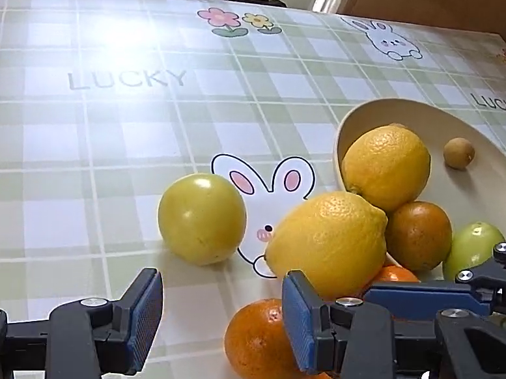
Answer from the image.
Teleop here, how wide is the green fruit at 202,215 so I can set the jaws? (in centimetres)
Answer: 4.4
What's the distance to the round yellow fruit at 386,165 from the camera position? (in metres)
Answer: 0.279
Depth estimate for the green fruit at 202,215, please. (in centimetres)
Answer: 23.5
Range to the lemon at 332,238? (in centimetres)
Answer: 23.0
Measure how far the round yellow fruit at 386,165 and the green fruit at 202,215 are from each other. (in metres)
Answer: 0.119
